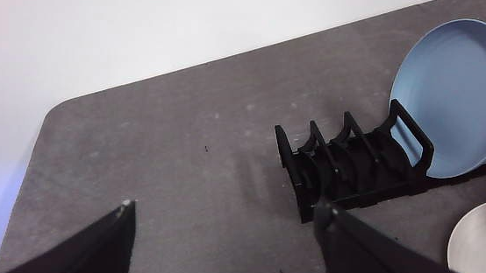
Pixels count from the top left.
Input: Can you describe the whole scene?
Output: A grey table with a rounded corner fills most of the view, with a white area beyond its far edge. On the right are a black rack with upright dividers, a light blue round plate and part of a pale round object. Dark, blurry gripper fingers reach in from the bottom, and the left side of the table is mostly bare.
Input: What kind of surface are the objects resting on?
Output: They are on a dark grey tabletop with a rounded corner.
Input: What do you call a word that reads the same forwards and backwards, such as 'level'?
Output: It is called a palindrome.
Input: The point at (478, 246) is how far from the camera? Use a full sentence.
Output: In this image, the depth of the point at (478, 246) is roughly 17.9 inches.
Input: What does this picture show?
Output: A black slotted rack sits on a grey tabletop beside a light blue round plate, with part of a pale round item at the right edge.
